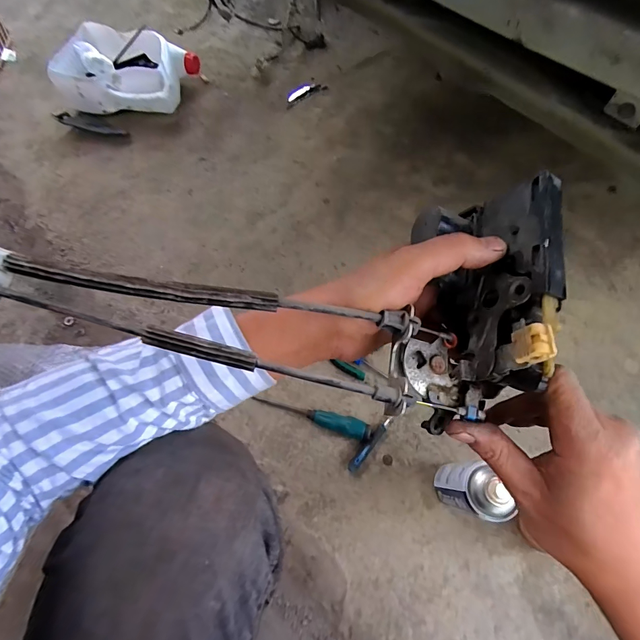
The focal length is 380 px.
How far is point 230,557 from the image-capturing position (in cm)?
22.2

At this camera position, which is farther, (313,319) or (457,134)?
(457,134)

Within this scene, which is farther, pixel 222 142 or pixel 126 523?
pixel 222 142

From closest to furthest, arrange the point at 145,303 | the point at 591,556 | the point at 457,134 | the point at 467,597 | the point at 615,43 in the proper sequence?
the point at 591,556, the point at 615,43, the point at 467,597, the point at 145,303, the point at 457,134

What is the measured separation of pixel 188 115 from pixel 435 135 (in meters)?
0.586

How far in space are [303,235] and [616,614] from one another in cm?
69.9

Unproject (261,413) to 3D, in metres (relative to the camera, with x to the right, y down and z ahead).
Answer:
(-0.100, 0.160, 0.646)

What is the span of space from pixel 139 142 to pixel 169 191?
15.2cm

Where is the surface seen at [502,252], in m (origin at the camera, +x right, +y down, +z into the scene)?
(0.109, -0.040, 0.226)

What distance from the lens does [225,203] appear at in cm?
81.8

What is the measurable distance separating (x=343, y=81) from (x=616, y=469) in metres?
1.003

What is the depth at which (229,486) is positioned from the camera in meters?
0.230

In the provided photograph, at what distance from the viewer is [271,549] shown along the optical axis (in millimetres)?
284

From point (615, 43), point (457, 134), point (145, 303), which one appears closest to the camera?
point (615, 43)

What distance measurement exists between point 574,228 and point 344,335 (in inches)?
28.86

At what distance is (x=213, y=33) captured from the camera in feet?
3.269

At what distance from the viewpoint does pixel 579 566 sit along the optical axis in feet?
0.697

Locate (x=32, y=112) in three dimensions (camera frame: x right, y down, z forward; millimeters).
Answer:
(-685, -495, 896)

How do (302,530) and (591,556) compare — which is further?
(302,530)

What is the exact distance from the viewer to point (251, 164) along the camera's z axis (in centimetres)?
85.7

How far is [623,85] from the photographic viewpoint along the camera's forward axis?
0.299 m

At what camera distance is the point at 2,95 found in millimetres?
1000

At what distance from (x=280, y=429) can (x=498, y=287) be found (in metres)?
0.491
